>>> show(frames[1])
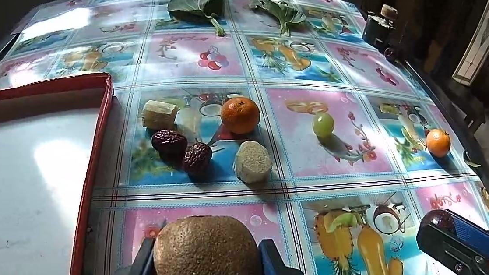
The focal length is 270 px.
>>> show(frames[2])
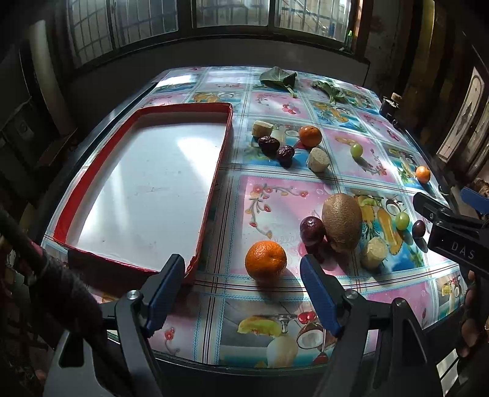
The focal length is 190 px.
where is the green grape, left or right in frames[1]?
right
